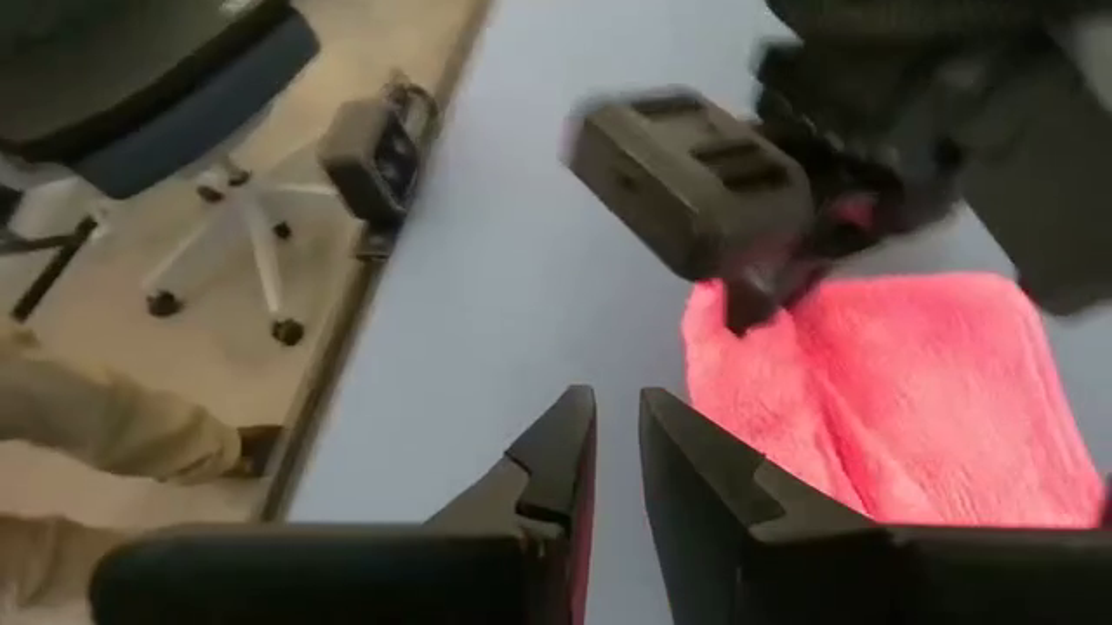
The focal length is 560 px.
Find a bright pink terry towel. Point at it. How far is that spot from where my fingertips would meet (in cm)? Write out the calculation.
Where the fingertips would meet: at (613, 410), depth: about 10.9 cm
Bright pink terry towel: at (890, 389), depth: about 23.2 cm
Ahead = object depth - fingertip depth = 23.2 - 10.9 = 12.3 cm
Right of the fingertips: about 12.7 cm
Down from the fingertips: about 1.3 cm
Total distance = sqrt(ahead^2 + right^2 + down^2) = sqrt(12.3^2 + 12.7^2 + 1.3^2) = 17.7 cm
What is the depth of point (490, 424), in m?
0.257
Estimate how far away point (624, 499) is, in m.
0.227
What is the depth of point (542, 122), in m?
0.381
